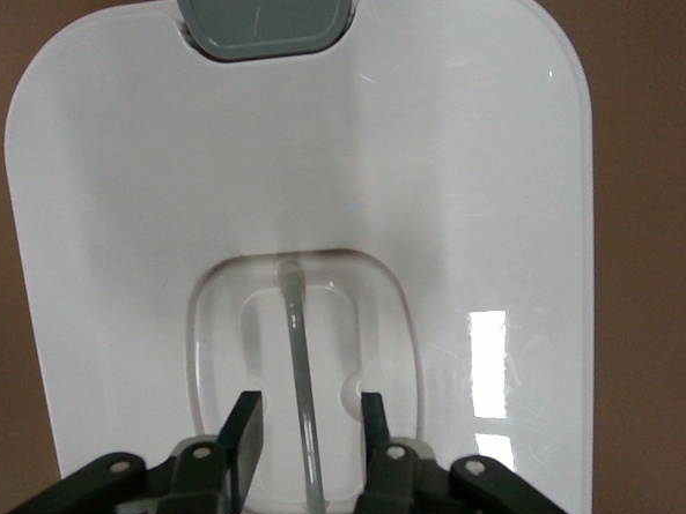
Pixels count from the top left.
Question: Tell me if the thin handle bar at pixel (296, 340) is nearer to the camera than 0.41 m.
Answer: yes

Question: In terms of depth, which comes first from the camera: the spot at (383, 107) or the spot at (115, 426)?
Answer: Should be the spot at (383, 107).

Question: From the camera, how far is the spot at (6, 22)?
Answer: Approximately 0.315 m.

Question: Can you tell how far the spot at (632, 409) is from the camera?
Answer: I'd say 0.325 m.

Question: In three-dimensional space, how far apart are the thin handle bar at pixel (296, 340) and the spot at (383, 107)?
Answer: 0.098 m

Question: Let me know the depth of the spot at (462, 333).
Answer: Approximately 0.180 m.

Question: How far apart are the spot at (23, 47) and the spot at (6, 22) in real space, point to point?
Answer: It comes to 0.020 m.

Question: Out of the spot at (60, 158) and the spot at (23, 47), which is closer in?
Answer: That would be the spot at (60, 158).

